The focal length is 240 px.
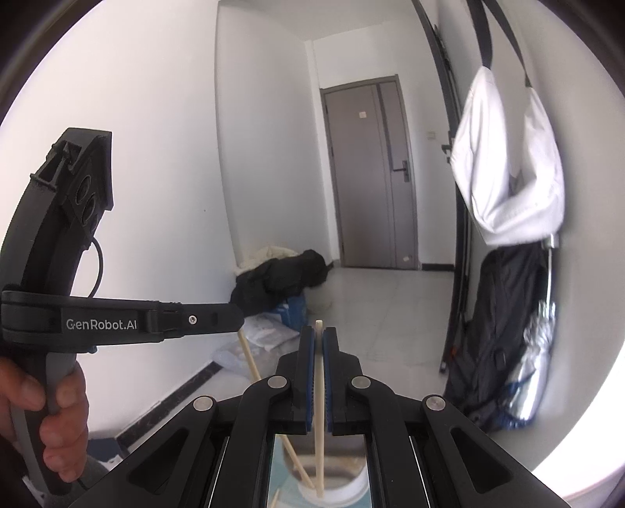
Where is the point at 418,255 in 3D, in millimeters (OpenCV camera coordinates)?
(1018, -163, 2327)

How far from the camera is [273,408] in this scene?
2.77 inches

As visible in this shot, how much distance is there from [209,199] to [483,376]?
52.05 inches

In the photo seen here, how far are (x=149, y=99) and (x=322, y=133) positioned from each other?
1.884 meters

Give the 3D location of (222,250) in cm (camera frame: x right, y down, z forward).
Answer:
(-53.2, -11.3, 124.6)

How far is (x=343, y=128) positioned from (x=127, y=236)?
2.217 metres

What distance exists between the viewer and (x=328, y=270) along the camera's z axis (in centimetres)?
266.3

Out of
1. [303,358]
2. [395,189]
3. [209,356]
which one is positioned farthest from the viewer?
[395,189]

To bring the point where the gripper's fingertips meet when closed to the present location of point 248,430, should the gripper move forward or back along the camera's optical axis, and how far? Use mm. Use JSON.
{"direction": "back", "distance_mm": 73}

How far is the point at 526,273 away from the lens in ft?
0.944

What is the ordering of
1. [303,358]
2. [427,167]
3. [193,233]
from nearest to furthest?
[303,358] → [193,233] → [427,167]

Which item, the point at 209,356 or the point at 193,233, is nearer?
the point at 193,233

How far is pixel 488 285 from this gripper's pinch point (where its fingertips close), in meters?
0.359

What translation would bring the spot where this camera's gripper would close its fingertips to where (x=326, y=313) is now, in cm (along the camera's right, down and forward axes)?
(5.3, 26.9, 161.0)

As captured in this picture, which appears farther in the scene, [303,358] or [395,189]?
[395,189]

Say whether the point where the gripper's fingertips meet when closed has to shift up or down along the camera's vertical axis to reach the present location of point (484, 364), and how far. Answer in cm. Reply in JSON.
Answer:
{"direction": "down", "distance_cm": 13.1}

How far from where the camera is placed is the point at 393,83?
5.788 ft

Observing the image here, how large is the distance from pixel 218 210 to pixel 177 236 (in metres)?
0.298

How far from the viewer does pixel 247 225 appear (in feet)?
4.718

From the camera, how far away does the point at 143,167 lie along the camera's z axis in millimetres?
769

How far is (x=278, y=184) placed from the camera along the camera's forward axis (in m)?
1.710

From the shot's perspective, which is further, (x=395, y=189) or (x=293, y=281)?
(x=395, y=189)

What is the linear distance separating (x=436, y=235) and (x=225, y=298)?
6.450 ft

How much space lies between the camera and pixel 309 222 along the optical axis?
217.1 cm

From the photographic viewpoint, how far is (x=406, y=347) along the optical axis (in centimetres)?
123.6

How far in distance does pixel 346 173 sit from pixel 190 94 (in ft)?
5.801

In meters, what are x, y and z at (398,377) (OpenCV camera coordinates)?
(0.378, 0.509, 1.034)
